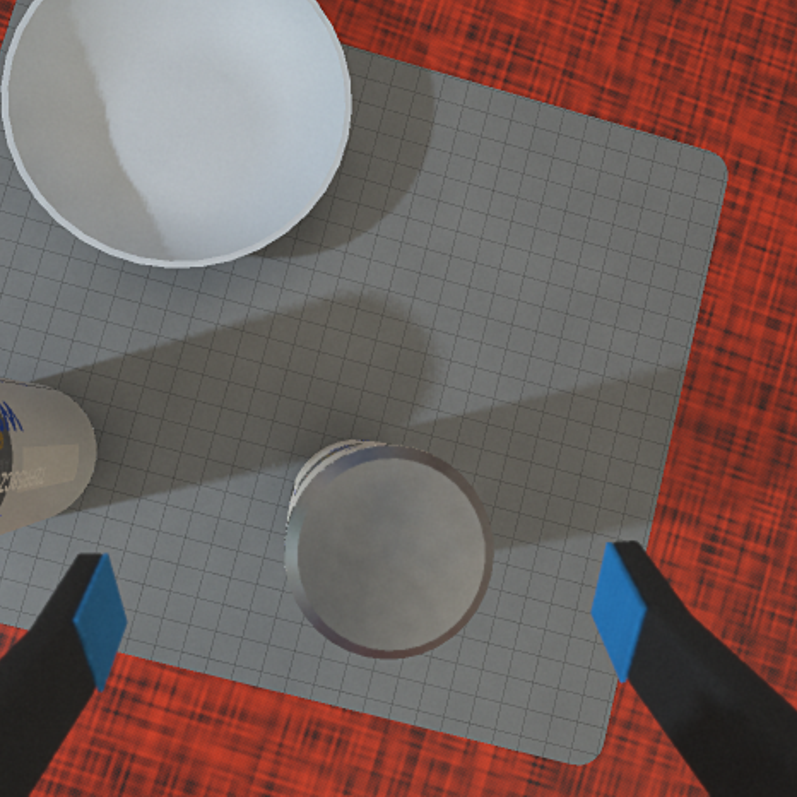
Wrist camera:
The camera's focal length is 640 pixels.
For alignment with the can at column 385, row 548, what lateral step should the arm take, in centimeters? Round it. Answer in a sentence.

Seen from the wrist camera, the can at column 385, row 548 is offset from the fingertips by 1 cm right.

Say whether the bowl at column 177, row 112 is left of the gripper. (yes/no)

yes

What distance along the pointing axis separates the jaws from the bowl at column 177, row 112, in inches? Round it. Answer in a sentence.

Along the tool axis, the bowl at column 177, row 112 sits beyond the tool tip by 10 in.

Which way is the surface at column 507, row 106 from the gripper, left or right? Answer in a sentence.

Measured against the claw, the surface at column 507, row 106 lies right.

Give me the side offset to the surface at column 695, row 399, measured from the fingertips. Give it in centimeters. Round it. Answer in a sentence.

Measured left/right from the fingertips, the surface at column 695, row 399 sits 18 cm right.

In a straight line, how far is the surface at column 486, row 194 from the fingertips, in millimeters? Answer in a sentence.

The straight-line distance between the gripper tips and the surface at column 486, row 194 is 259 mm.

